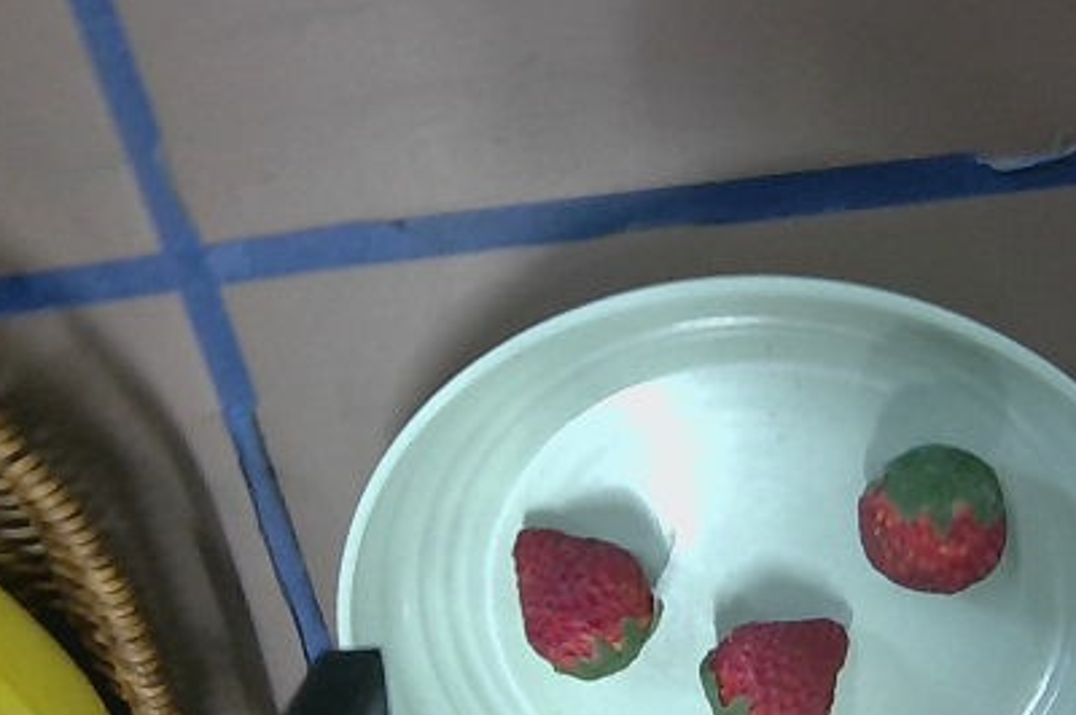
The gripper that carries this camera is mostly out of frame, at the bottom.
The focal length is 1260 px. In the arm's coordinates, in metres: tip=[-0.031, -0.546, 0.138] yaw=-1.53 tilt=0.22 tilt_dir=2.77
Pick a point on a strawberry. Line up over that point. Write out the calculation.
Strawberry: at (934, 525)
Where the gripper would land: (785, 345)
Offset right in the picture ≈ 0.032 m
Offset up in the picture ≈ -0.032 m
Picture right, in the arm's axes = (cos(yaw), sin(yaw)) = (cos(-1.53), sin(-1.53)) = (0.041, -0.999)
Picture up, in the arm's axes = (-sin(yaw), cos(yaw)) = (0.999, 0.041)
Move = offset right · picture right + offset up · picture up = 0.032 · (0.041, -0.999) + (-0.032) · (0.999, 0.041) = (-0.031, -0.033) m
Target = tip + move = (-0.031, -0.546) + (-0.031, -0.033) = (-0.062, -0.579) m
Distance to move = √((-0.031)² + (-0.033)²) = 0.045 m
Lined up to begin with (within 0.02 m)? 0.045 ≥ 0.02, so no
